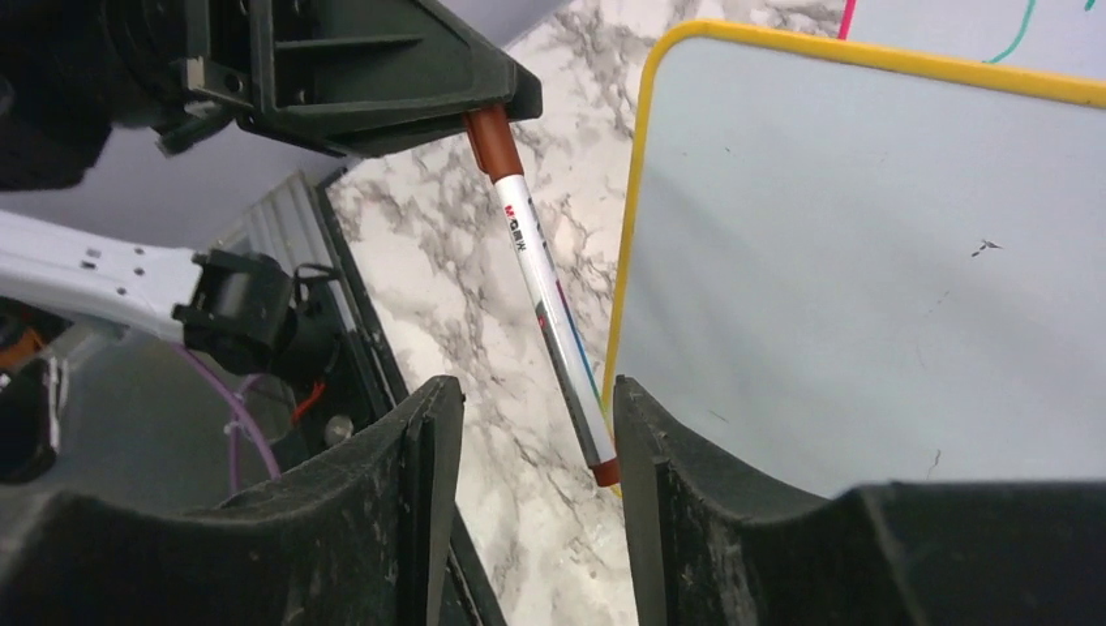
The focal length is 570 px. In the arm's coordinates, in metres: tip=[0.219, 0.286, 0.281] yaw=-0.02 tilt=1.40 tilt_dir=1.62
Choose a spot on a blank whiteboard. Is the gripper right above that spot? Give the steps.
Blank whiteboard: at (858, 325)
Spot straight below the gripper: (568, 417)
Gap right in the image ~ 0.095 m
Gap up in the image ~ 0.046 m
Image right, in the arm's axes = (cos(yaw), sin(yaw)) = (cos(-0.02), sin(-0.02)) = (1.000, -0.020)
Image up, in the arm's axes = (-sin(yaw), cos(yaw)) = (0.020, 1.000)
Move = gap right * image right + gap up * image up = 0.095 * (1.000, -0.020) + 0.046 * (0.020, 1.000) = (0.096, 0.044) m
Goal = tip + move = (0.219, 0.286) + (0.096, 0.044) = (0.315, 0.330) m
Distance to move = sqrt(0.096**2 + 0.044**2) = 0.106 m
Lined up (within 0.02 m)? 0.106 >= 0.02, so no
